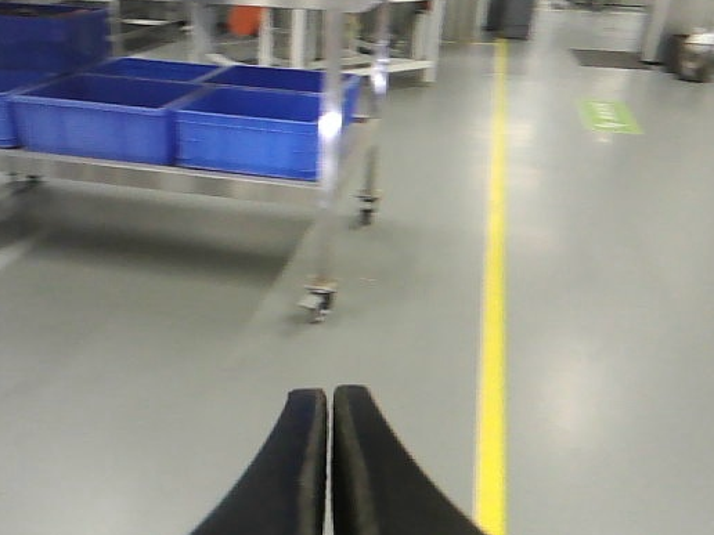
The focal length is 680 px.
sensor-to-point at (x=143, y=89) distance = 2.18 meters
distance camera to the point at (x=159, y=419) = 1.53 meters
nearest pick (the point at (x=476, y=470), the point at (x=251, y=335)) = the point at (x=476, y=470)
the point at (x=633, y=196) depth estimate = 2.95 meters
the point at (x=75, y=307) or the point at (x=175, y=385) nearer camera = the point at (x=175, y=385)
